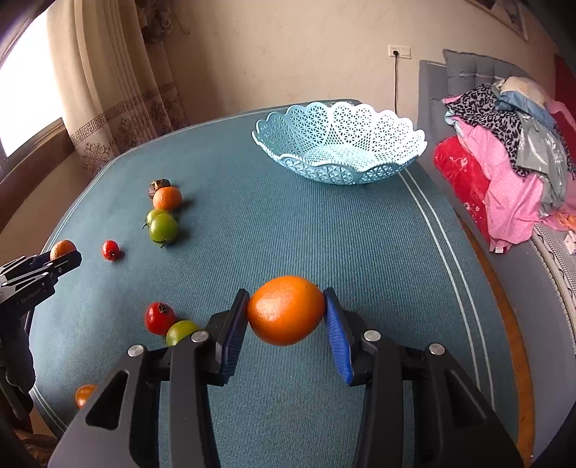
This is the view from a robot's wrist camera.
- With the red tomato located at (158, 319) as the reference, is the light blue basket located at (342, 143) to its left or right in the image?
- right
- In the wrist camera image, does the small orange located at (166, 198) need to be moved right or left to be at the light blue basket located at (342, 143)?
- right
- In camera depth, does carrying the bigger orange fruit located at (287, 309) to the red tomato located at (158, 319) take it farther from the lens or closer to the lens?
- farther
